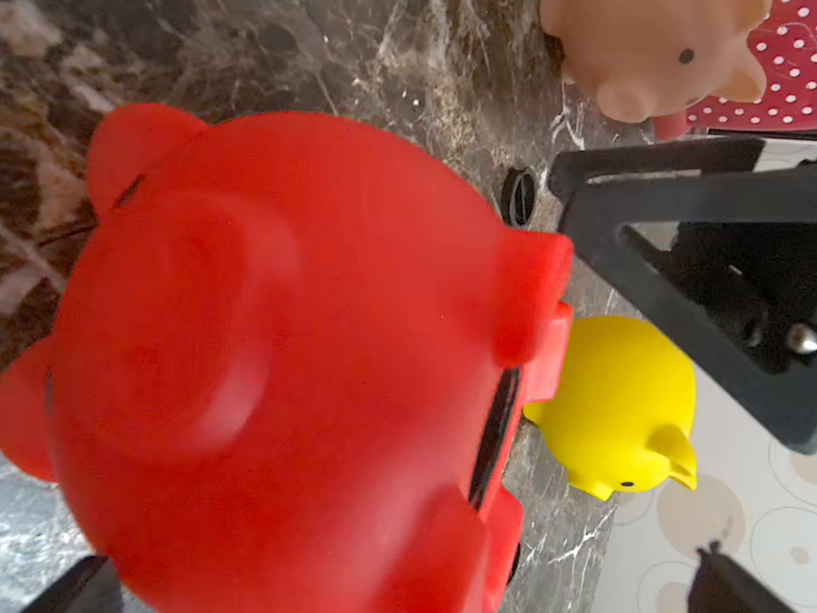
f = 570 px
Is the pale pink piggy bank at (x=655, y=8) leftwards compared to the claw?
A: Yes B: No
-> B
What's the camera's distance to the yellow piggy bank at (x=615, y=420)?
A: 1.6in B: 3.4in C: 14.5in D: 7.0in
-> C
Side of the yellow piggy bank at (x=615, y=420) with respect to the end effector: left or right?
A: left B: right
-> B
How far forward is the red piggy bank at (x=303, y=345), measured from the fingertips along where the gripper points?
-> 0.4in
